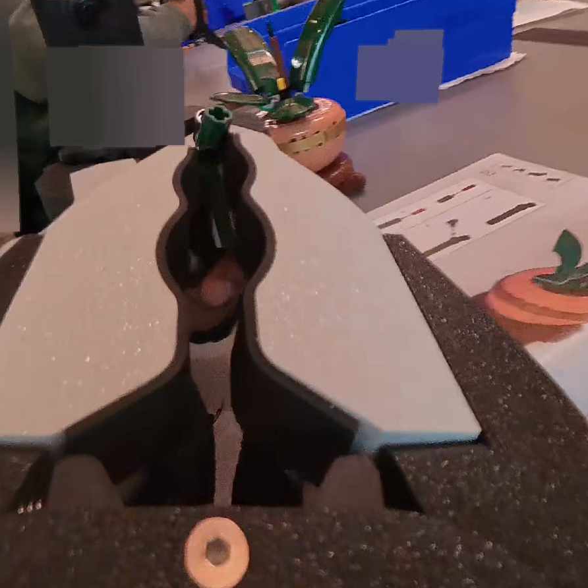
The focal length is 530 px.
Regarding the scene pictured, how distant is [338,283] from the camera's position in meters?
0.087

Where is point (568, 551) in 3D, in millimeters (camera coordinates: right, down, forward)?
(26, 24, 64)

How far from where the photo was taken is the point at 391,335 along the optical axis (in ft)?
0.267

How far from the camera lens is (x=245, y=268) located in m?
0.108

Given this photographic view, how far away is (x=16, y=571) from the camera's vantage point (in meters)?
0.051

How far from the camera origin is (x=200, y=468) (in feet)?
0.810

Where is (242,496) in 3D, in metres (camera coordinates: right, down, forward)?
(-0.025, 0.078, 0.235)

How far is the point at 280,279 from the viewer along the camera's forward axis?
3.41 inches

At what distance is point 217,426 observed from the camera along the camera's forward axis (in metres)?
0.266

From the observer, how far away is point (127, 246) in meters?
0.088

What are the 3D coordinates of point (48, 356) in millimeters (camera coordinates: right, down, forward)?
(-34, 8, 71)

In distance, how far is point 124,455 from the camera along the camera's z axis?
0.073 metres
